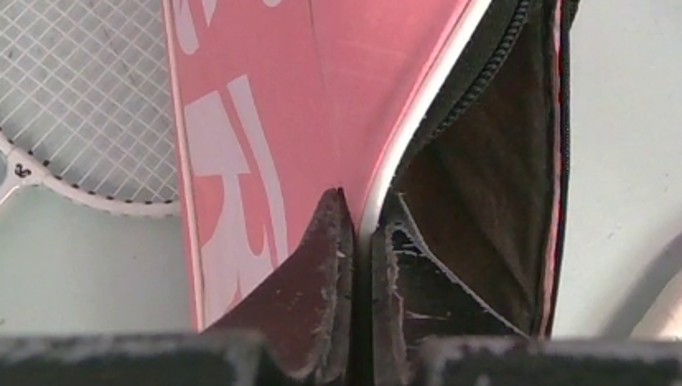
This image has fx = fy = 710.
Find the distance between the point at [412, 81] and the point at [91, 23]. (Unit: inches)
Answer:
12.0
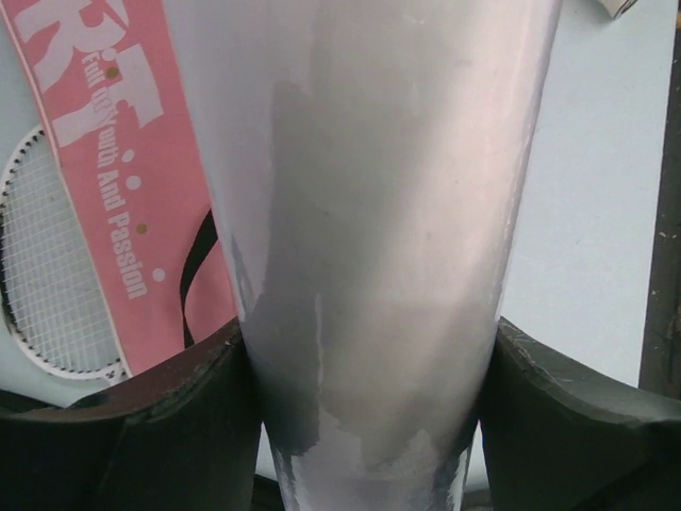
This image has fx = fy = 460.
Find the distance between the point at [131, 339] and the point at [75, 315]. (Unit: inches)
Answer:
3.3
